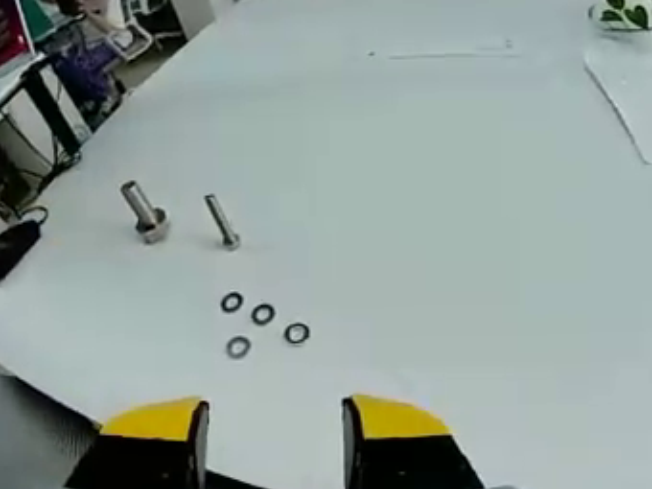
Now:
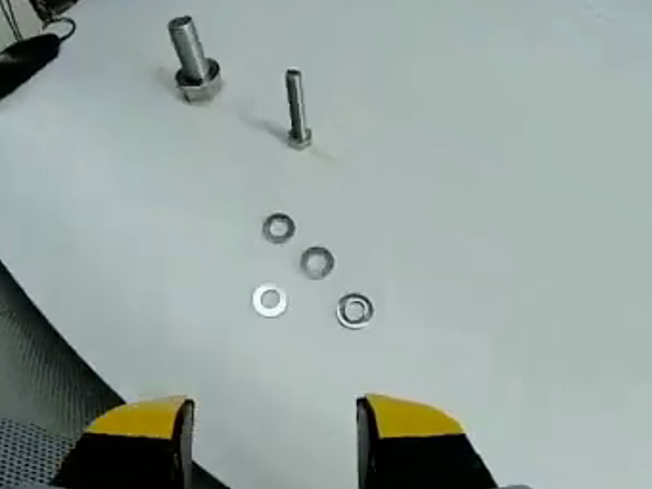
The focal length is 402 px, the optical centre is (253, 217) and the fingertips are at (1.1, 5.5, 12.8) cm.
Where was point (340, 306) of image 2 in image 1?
[285, 335]
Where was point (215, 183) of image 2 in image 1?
[181, 289]
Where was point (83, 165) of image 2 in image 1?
[83, 306]
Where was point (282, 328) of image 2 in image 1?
[250, 364]
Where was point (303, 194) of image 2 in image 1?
[243, 276]
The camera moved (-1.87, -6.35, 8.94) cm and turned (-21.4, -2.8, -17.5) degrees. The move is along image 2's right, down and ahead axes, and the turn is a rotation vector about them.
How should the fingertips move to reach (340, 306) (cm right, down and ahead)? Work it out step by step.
Same point in image 1: (285, 335)
Lens distortion: small
Corrected for the turn = (285, 335) rotated by (21.4, 2.8, 17.5) degrees = (290, 191)
Disparity in y = 191 − 306 = -115 px
Pixels from centre = 191 − 217 = -26 px
Depth = (focal length × move down − pixels from centre × move ahead) / disparity = (402 × (-6.35) − (-26) × 8.94) / (-115) = (-2552.7 − (-232.44)) / (-115) = -2320.26 / (-115) = 20.2 cm
Right of the camera ≈ 4.5 cm
Down from the camera ≈ 4.6 cm
From the fingertips = (right, down, depth) − fingertips = (4.5, 4.6, 20.2) − (1.1, 5.5, 12.8) = (3.4, -0.9, 7.4) cm
If I closed now, would that point be between the fingertips? no
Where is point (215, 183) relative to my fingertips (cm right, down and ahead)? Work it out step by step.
Same point in image 1: (181, 289)
Lens distortion: small
Corrected for the turn = (181, 289) rotated by (21.4, 2.8, 17.5) degrees = (205, 117)
Disparity in y = 117 − 183 = -66 px
Pixels from centre = 117 − 217 = -100 px
Depth = (focal length × move down − pixels from centre × move ahead) / disparity = (402 × (-6.35) − (-100) × 8.94) / (-66) = (-2552.7 − (-894)) / (-66) = -1658.7 / (-66) = 25.1 cm
Right of the camera = (x − centre x) × depth / focal length = (215 − 253) × 25.1 / 402 = -2.4 cm
Down from the camera = (y − centre y) × depth / focal length = (183 − 217) × 25.1 / 402 = -2.1 cm
From the fingertips = (right, down, depth) − fingertips = (-2.4, -2.1, 25.1) − (1.1, 5.5, 12.8) = (-3.5, -7.6, 12.3) cm
If I closed now, would that point be between the fingertips? no
